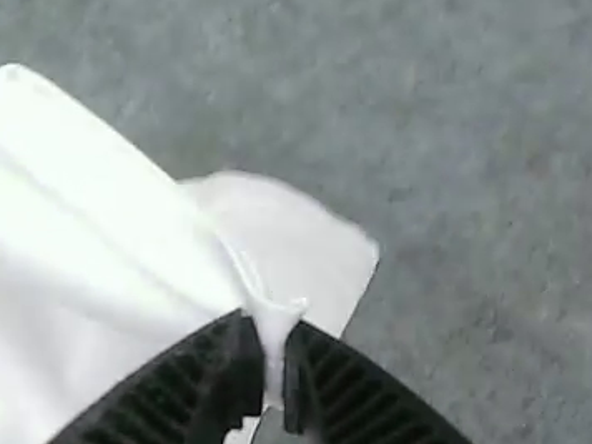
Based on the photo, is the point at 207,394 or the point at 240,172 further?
the point at 240,172

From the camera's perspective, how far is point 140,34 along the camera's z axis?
0.272 m

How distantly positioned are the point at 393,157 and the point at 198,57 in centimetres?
8.6

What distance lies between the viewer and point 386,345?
29.5 centimetres

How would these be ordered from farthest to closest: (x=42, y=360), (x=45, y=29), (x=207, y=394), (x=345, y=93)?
(x=345, y=93) → (x=45, y=29) → (x=42, y=360) → (x=207, y=394)

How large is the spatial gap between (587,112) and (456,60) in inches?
2.74

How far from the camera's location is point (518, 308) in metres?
0.317

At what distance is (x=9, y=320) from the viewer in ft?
0.748

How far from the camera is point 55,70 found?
0.856 ft

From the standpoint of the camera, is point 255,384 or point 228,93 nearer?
point 255,384

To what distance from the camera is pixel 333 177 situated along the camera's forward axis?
292mm

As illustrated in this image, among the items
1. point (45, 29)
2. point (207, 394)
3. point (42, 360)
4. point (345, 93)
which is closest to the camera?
point (207, 394)

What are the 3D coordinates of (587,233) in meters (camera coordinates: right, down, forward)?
(0.129, 0.005, 0.332)

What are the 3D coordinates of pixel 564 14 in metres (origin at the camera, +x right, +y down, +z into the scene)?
(0.120, -0.093, 0.338)

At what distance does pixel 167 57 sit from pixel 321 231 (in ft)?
0.280

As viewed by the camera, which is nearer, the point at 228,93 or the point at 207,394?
the point at 207,394

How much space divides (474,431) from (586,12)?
0.634 feet

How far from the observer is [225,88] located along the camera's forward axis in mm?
281

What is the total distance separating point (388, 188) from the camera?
0.300 metres

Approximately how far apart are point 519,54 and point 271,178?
5.04 inches

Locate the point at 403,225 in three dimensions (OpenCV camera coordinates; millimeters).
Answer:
(43, 1, 301)

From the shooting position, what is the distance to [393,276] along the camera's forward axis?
298 millimetres

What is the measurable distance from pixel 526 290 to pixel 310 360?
222 millimetres
